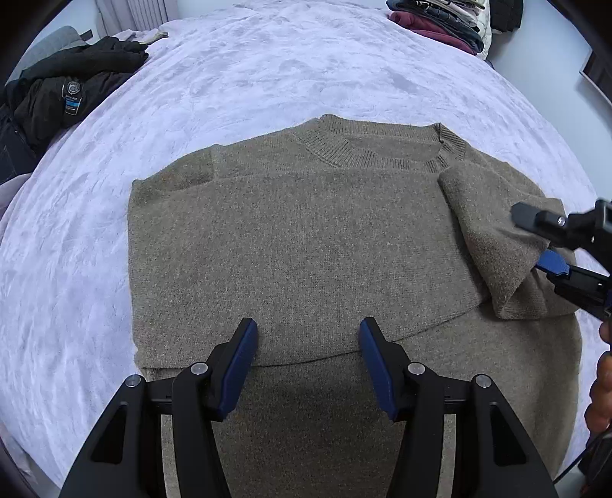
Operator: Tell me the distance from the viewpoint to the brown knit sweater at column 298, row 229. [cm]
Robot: About 16 centimeters.
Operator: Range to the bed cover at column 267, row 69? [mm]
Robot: About 251 millimeters.
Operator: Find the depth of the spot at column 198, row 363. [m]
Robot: About 0.08 meters.
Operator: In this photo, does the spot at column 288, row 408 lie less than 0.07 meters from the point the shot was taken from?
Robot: No.
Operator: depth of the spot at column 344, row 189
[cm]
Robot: About 17 centimeters.
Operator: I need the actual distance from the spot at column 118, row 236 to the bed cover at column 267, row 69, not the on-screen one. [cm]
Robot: About 29 centimeters.
